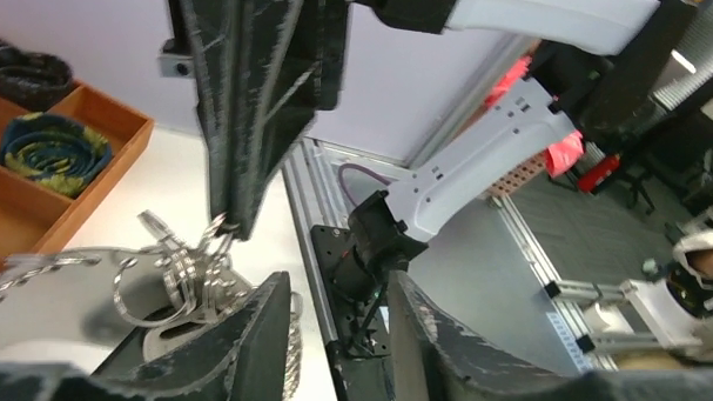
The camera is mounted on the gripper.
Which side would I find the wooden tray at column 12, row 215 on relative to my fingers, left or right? Left
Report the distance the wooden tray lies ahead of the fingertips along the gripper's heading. Around 204 millimeters
